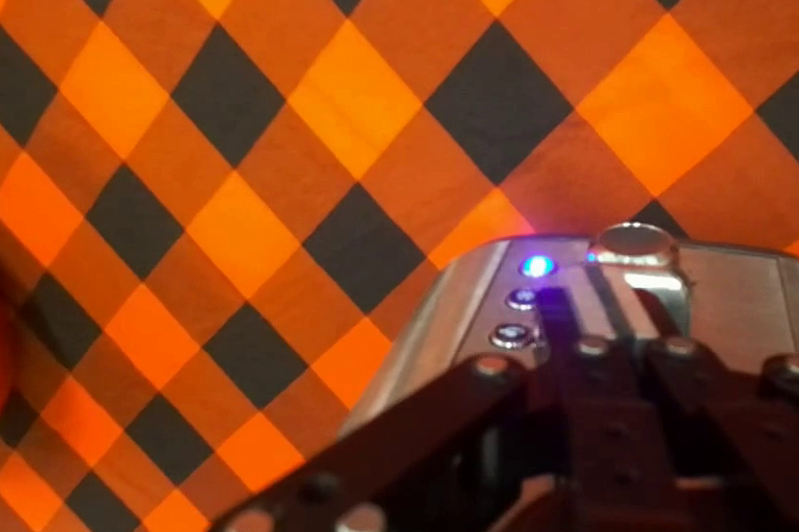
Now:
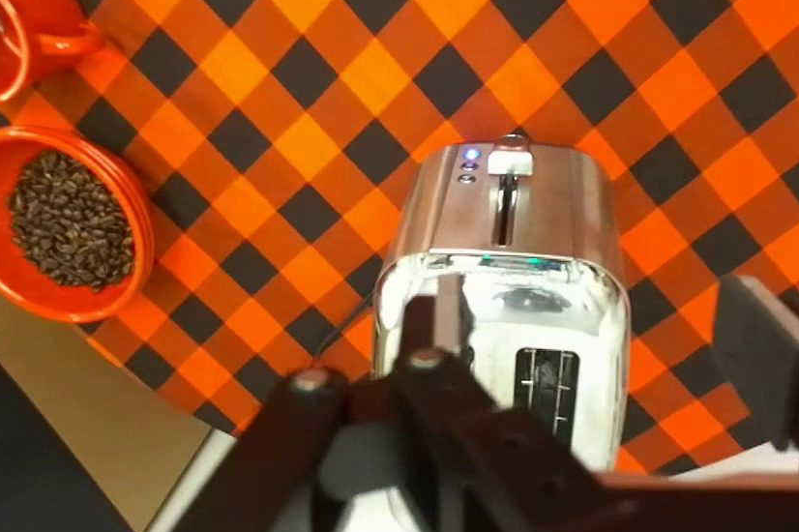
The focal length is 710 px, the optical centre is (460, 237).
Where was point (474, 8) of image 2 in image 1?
out of view
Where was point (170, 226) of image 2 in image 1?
[49, 363]
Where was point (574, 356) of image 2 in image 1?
out of view
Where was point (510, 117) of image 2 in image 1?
[632, 184]
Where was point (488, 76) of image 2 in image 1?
[581, 99]
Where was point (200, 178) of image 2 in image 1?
[83, 284]
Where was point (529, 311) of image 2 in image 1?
out of view
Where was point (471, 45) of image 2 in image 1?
[544, 25]
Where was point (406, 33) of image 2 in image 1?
[408, 6]
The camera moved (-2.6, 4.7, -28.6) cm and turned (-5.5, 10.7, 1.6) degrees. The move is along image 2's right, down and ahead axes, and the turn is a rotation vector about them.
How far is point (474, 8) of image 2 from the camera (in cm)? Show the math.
Match in image 1: out of view, so can't triangulate
Estimated depth: about 49.9 cm
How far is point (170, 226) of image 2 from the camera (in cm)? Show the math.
Match in image 1: (49, 363)
Lens distortion: small
Without the rotation = (49, 363) rotated by (5.5, -10.7, -1.6) degrees = (-141, 321)
Disparity in x = -141 - 170 = -311 px
Pixels from centre = -141 - 460 = -601 px
Depth = (focal length * move right - pixels from centre * move ahead) / disparity = (710 * (-2.6) - (-601) * (-28.6)) / (-311) = (-1846 - 17188.6) / (-311) = -19034.6 / (-311) = 61.2 cm
